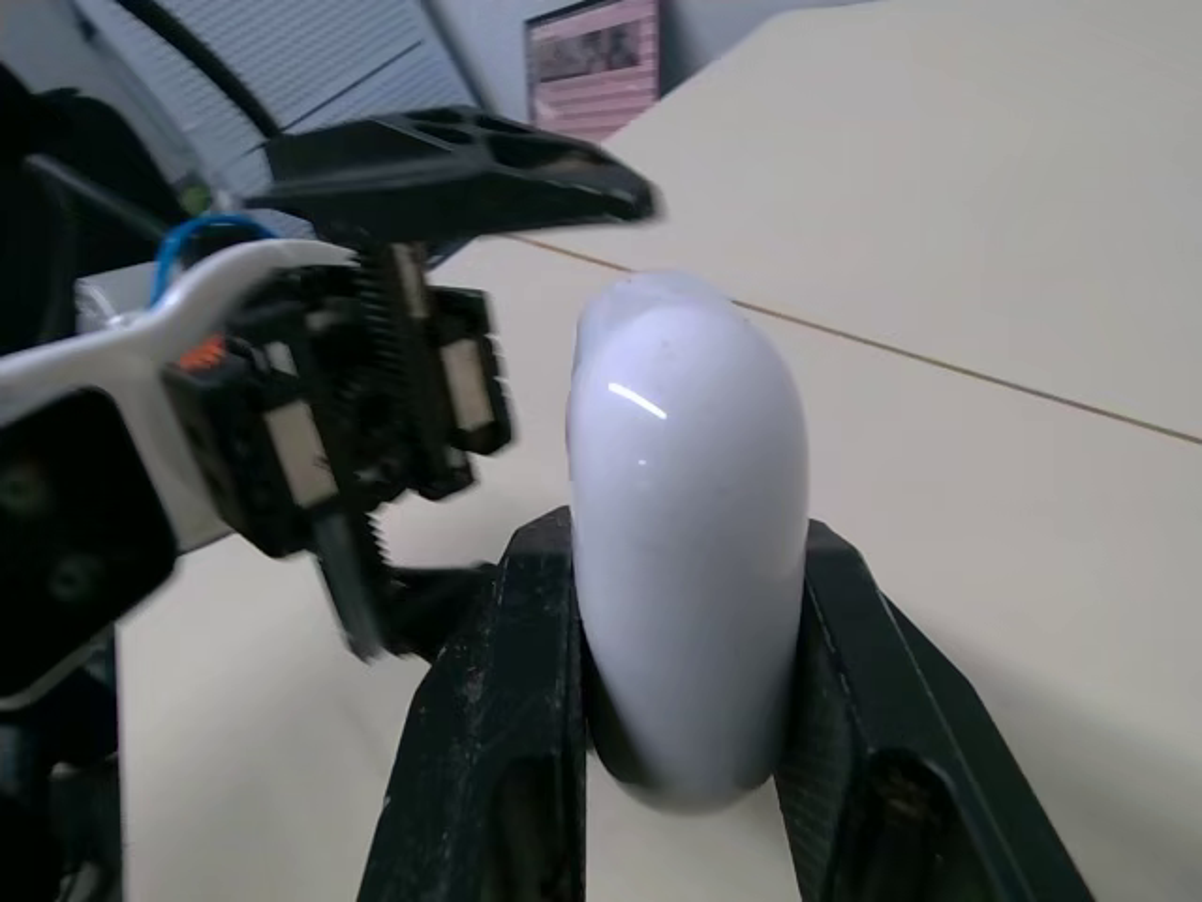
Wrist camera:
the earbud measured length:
2.0 inches.
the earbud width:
0.8 inches.
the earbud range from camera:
2.4 inches.
